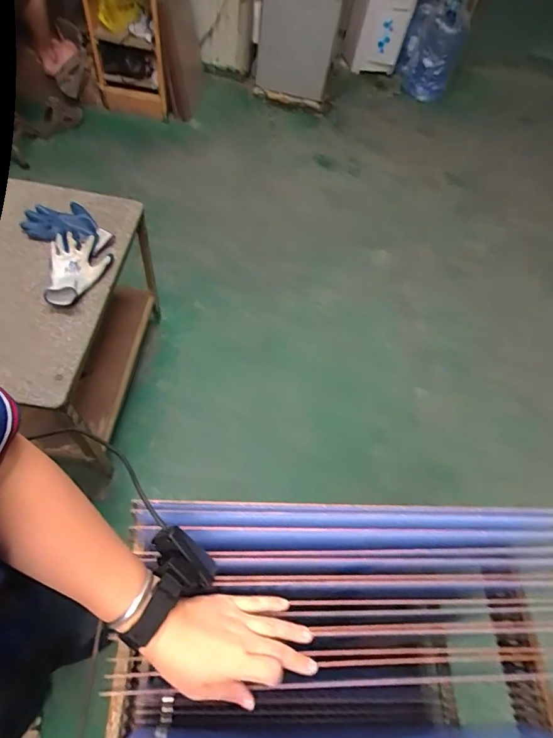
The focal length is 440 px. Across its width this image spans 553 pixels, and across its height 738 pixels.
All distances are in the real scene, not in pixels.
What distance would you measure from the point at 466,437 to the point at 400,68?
194.8cm

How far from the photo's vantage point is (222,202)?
1911 mm

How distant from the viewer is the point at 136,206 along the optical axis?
111.5cm

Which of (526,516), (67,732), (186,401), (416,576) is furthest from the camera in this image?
(186,401)

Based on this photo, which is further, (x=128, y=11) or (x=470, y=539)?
(x=128, y=11)

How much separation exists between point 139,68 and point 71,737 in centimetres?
222.3

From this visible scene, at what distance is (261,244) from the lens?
6.164 ft

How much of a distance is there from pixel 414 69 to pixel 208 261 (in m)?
1.506

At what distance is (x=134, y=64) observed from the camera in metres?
1.797

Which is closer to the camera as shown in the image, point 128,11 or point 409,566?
point 409,566

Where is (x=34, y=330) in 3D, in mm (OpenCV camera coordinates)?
(-510, -81, 930)

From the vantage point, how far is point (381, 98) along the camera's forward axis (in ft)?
7.967

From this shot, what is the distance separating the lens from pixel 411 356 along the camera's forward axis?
166.9cm

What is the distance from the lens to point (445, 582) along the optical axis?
52.3cm

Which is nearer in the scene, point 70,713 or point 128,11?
point 70,713

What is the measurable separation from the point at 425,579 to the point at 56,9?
2.254 m

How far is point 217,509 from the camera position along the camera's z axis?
519 mm

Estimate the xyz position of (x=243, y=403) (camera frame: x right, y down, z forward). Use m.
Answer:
(-0.115, 0.119, 1.536)

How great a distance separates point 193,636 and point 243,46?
2.340 m

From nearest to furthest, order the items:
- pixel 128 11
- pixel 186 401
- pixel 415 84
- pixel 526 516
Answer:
pixel 526 516, pixel 186 401, pixel 128 11, pixel 415 84

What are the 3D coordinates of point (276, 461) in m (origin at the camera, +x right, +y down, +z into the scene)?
(0.001, 0.301, 1.445)

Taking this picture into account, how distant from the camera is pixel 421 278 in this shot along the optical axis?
1895mm

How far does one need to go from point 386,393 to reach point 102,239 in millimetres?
1058
